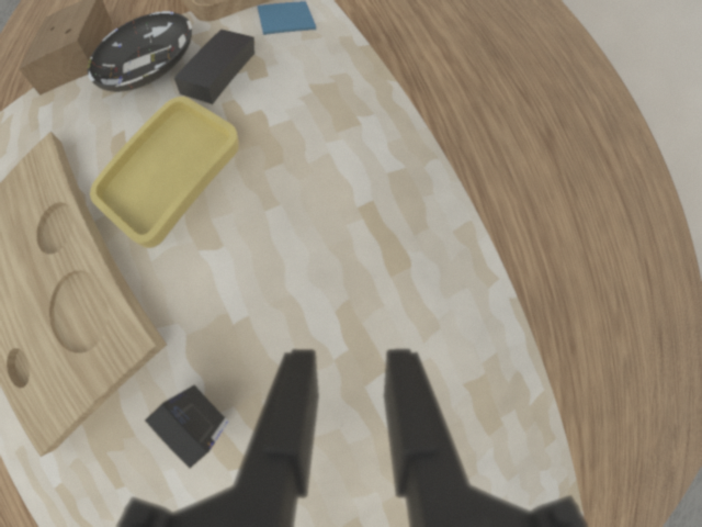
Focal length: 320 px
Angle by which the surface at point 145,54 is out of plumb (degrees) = 90
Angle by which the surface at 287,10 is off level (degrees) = 0
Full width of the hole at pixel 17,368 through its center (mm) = 25
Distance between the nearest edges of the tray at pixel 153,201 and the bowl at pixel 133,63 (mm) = 24
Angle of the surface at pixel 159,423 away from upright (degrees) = 90
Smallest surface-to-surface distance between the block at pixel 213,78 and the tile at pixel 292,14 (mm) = 25
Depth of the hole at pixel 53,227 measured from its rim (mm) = 7
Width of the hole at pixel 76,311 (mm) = 46
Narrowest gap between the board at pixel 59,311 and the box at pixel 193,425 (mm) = 27
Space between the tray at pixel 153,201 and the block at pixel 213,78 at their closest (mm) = 8
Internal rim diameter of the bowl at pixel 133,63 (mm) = 84
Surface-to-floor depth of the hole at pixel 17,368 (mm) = 9
